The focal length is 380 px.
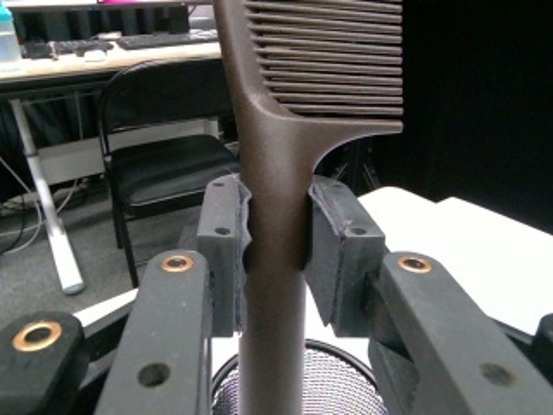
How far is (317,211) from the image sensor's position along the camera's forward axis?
9.5 centimetres

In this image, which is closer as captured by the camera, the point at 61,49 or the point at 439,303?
the point at 439,303

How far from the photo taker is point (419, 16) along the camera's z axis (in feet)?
4.00

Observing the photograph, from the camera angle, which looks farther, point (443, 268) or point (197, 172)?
point (197, 172)

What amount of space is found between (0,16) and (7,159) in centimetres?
85.1

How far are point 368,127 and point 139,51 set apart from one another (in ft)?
4.02

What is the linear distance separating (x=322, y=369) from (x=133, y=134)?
149.9 centimetres

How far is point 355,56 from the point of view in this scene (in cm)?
10.1

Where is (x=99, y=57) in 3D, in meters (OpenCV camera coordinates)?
(-0.485, -0.409, 0.987)

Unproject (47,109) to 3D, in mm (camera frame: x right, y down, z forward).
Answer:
(-1004, -428, 1565)

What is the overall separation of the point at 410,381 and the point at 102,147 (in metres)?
1.03

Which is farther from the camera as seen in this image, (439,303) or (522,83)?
(522,83)

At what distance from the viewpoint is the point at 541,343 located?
6.5 cm

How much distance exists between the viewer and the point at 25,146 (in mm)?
1263

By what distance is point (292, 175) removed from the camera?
9.8 centimetres

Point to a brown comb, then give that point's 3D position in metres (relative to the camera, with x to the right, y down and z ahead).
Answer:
(272,173), at (-0.001, -0.009, 0.097)

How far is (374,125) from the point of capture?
0.336 feet

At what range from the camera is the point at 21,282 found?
1.30 meters

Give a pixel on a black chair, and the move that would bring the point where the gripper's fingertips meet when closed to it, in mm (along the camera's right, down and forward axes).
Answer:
[159, 165], offset (-370, -135, 1044)
